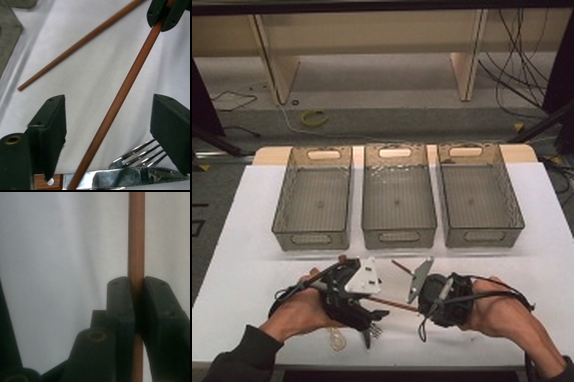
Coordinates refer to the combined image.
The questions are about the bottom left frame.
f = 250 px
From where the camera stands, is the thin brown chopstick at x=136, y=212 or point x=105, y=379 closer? point x=105, y=379
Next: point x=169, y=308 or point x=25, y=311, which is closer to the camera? point x=169, y=308
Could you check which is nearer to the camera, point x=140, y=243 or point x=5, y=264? point x=140, y=243
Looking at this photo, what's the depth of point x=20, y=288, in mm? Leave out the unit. 162
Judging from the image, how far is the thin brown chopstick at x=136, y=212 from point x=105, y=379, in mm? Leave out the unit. 58
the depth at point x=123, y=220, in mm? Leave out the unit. 161
